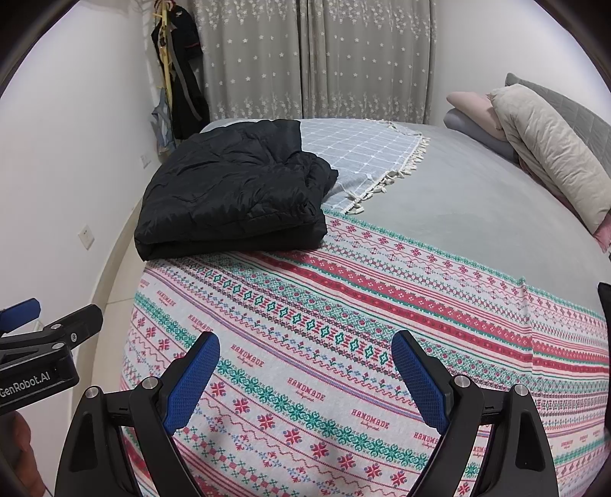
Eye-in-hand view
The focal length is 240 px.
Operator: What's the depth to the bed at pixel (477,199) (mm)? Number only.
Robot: 475
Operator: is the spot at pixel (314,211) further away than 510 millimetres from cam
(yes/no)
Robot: No
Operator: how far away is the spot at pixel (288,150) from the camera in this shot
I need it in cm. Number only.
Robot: 35.9
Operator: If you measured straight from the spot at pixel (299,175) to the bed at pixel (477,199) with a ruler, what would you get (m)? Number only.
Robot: 0.492
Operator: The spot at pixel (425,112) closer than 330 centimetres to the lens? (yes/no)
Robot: Yes
